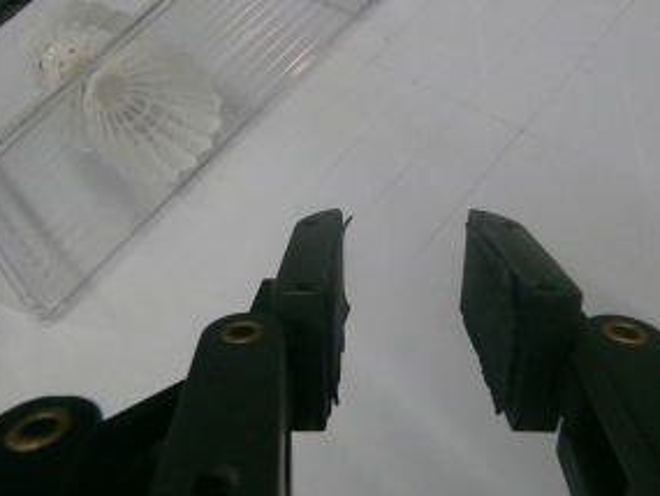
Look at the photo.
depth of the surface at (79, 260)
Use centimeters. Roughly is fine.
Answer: Maybe 25 cm.
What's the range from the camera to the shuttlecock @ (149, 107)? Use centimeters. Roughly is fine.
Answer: 27 cm.
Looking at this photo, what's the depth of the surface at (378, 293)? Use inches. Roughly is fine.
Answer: 8 in from the camera.
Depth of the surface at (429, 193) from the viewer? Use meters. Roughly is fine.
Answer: The camera is 0.21 m from the surface at (429, 193).
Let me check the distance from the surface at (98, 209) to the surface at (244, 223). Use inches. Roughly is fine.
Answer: Roughly 3 in.
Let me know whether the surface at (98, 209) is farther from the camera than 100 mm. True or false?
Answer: True
